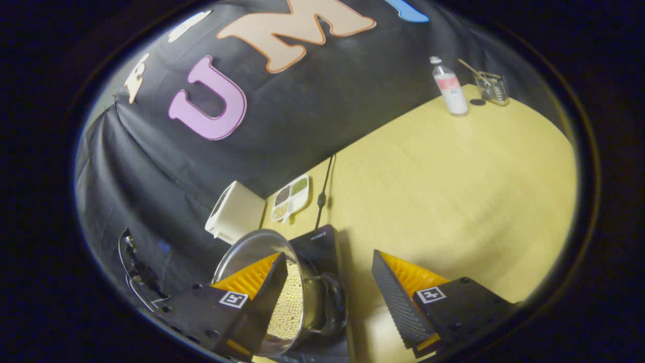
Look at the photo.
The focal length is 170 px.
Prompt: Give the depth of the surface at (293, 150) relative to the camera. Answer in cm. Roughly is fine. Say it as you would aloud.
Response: Fifty-four centimetres.

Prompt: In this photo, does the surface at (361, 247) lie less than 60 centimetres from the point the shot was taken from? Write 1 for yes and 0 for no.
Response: 1

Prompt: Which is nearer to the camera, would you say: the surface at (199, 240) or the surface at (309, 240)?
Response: The surface at (309, 240).

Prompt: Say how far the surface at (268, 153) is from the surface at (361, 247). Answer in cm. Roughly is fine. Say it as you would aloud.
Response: Forty-four centimetres.

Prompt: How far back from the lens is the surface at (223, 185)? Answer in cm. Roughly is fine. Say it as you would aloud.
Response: Sixty-two centimetres.

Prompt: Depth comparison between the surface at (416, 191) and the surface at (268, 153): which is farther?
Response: The surface at (268, 153).

